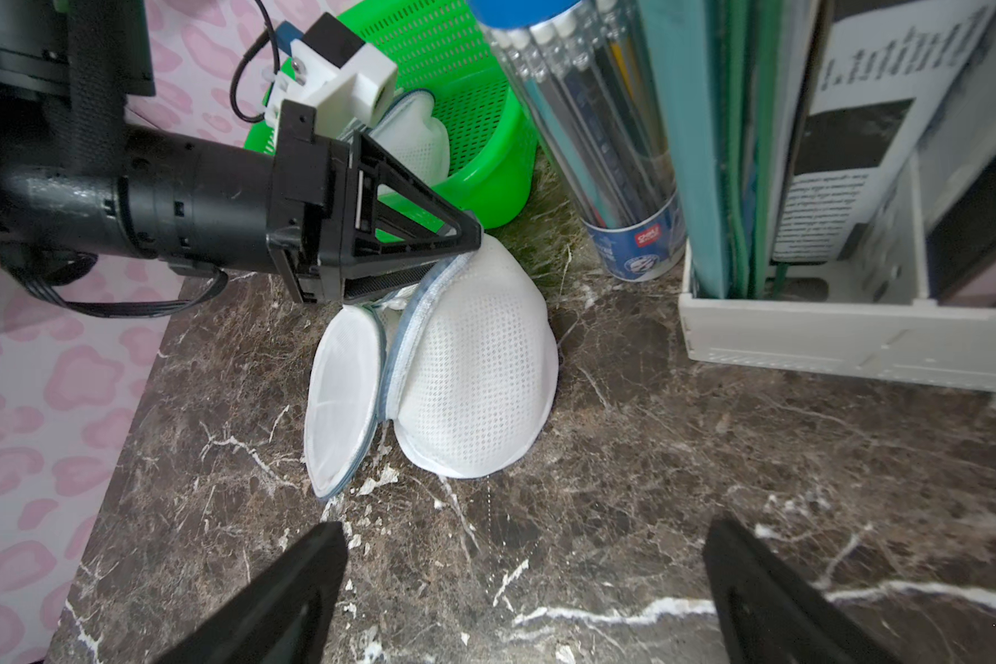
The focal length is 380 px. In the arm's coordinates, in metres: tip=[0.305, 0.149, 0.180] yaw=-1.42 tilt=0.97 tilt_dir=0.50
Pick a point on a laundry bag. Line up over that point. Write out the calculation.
Laundry bag: at (476, 365)
Going straight down, the gripper lands at: (642, 525)
Gap right in the picture: about -0.082 m
Gap up in the picture: about 0.087 m
Picture right, in the arm's axes = (cos(yaw), sin(yaw)) = (cos(-1.42), sin(-1.42)) = (0.150, -0.989)
Picture up, in the arm's axes = (-sin(yaw), cos(yaw)) = (0.989, 0.150)
Move = gap right * picture right + gap up * picture up = -0.082 * (0.150, -0.989) + 0.087 * (0.989, 0.150) = (0.074, 0.094) m
Target = tip + move = (0.305, 0.149) + (0.074, 0.094) = (0.379, 0.243) m
Distance to move = sqrt(0.074^2 + 0.094^2) = 0.120 m
Lined up to begin with (within 0.02 m)? 0.120 >= 0.02, so no
